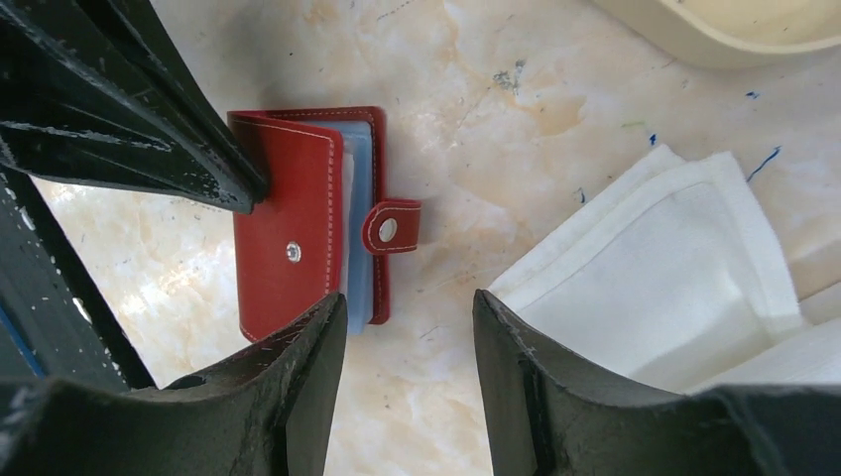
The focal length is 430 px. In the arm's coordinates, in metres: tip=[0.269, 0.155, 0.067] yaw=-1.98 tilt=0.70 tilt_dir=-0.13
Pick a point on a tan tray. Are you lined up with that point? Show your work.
Tan tray: pixel (719, 34)
Where the gripper would land if lowered straight down: (437, 262)
Error right in the picture ≈ 0.088 m
Error up in the picture ≈ 0.083 m
Picture right, in the arm's axes = (cos(yaw), sin(yaw)) = (cos(-1.98), sin(-1.98)) = (-0.398, -0.917)
Picture up, in the arm's axes = (-sin(yaw), cos(yaw)) = (0.917, -0.398)
Move = error right · picture right + error up · picture up = 0.088 · (-0.398, -0.917) + 0.083 · (0.917, -0.398) = (0.041, -0.114) m
New position = tip + move = (0.269, 0.155) + (0.041, -0.114) = (0.310, 0.041) m
Length of the move = √(0.041² + (-0.114)²) = 0.121 m
Lined up (within 0.02 m)? 0.121 ≥ 0.02, so no
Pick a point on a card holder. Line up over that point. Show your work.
Card holder: pixel (316, 238)
Where the gripper would land if lowered straight down: (437, 262)
Error right in the picture ≈ -0.040 m
Error up in the picture ≈ 0.017 m
Picture right, in the arm's axes = (cos(yaw), sin(yaw)) = (cos(-1.98), sin(-1.98)) = (-0.398, -0.917)
Picture up, in the arm's axes = (-sin(yaw), cos(yaw)) = (0.917, -0.398)
Move = error right · picture right + error up · picture up = -0.040 · (-0.398, -0.917) + 0.017 · (0.917, -0.398) = (0.032, 0.030) m
New position = tip + move = (0.269, 0.155) + (0.032, 0.030) = (0.301, 0.185) m
Length of the move = √(0.032² + 0.030²) = 0.044 m
Lined up before the move (within 0.02 m)? 0.044 ≥ 0.02, so no
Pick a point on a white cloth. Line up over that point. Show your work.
White cloth: pixel (653, 285)
Where the gripper would land if lowered straight down: (437, 262)
Error right in the picture ≈ 0.090 m
Error up in the picture ≈ -0.001 m
Picture right, in the arm's axes = (cos(yaw), sin(yaw)) = (cos(-1.98), sin(-1.98)) = (-0.398, -0.917)
Picture up, in the arm's axes = (-sin(yaw), cos(yaw)) = (0.917, -0.398)
Move = error right · picture right + error up · picture up = 0.090 · (-0.398, -0.917) + (-0.001) · (0.917, -0.398) = (-0.037, -0.082) m
New position = tip + move = (0.269, 0.155) + (-0.037, -0.082) = (0.232, 0.073) m
Length of the move = √((-0.037)² + (-0.082)²) = 0.090 m
Lined up before the move (within 0.02 m)? 0.090 ≥ 0.02, so no
